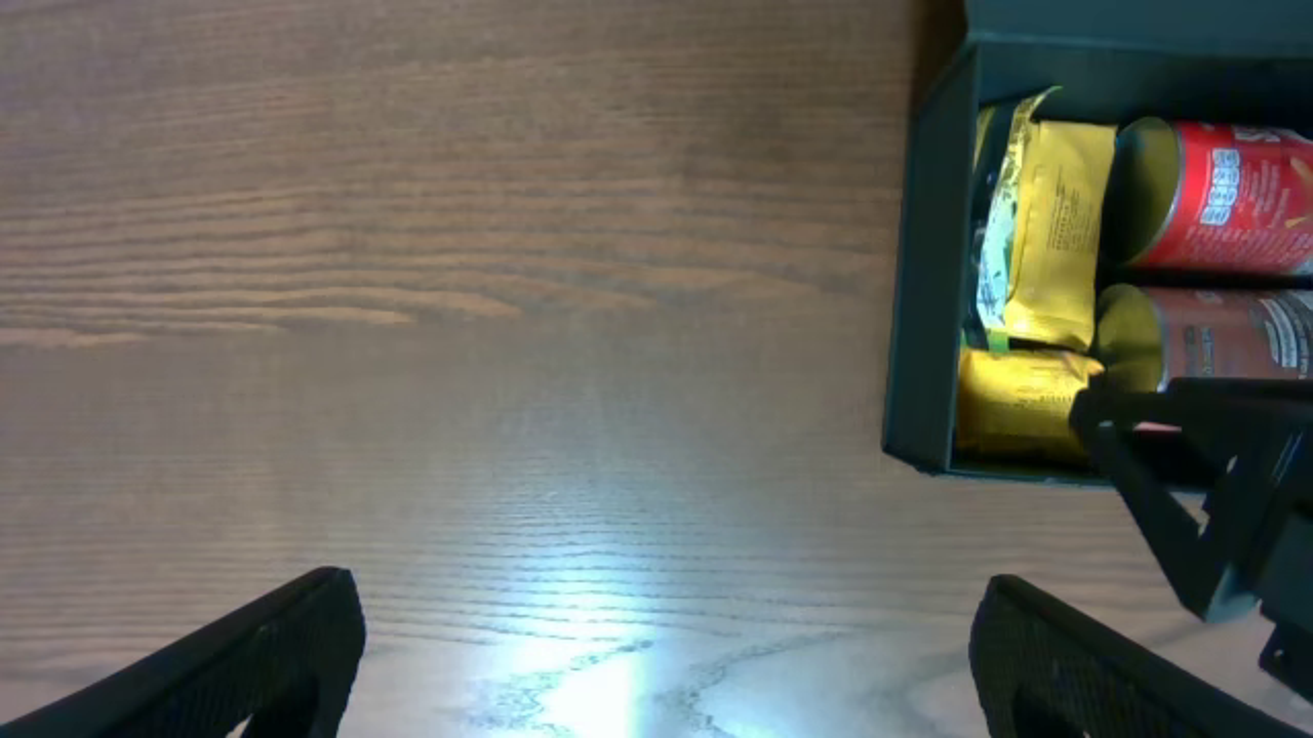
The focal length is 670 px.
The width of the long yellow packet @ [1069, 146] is 1.5 inches.
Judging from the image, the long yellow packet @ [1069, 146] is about 4.1 inches long.
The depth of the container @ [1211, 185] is 10.9 inches.
